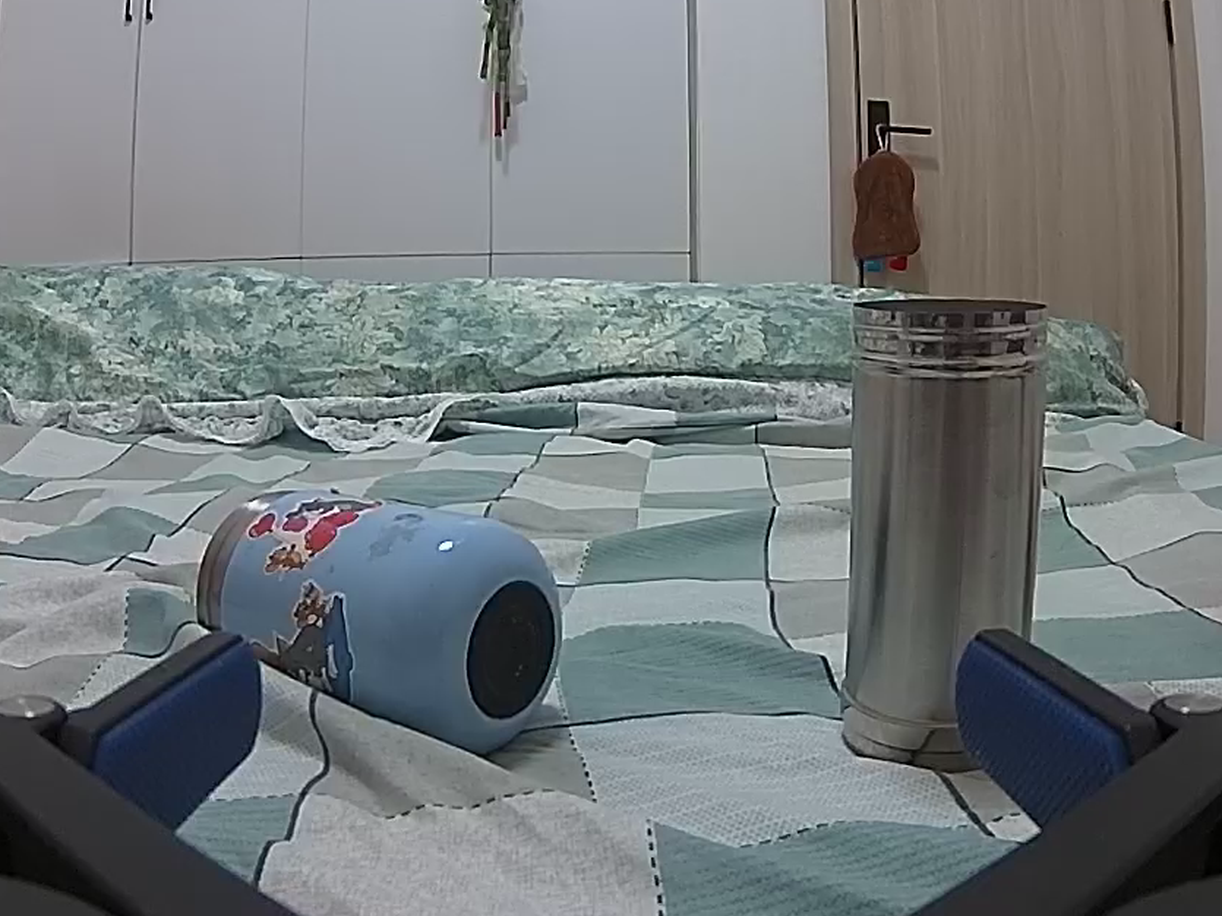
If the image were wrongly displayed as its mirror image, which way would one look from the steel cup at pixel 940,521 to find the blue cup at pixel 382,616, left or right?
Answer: right
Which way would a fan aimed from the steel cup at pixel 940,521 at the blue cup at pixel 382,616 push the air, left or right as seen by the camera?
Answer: left
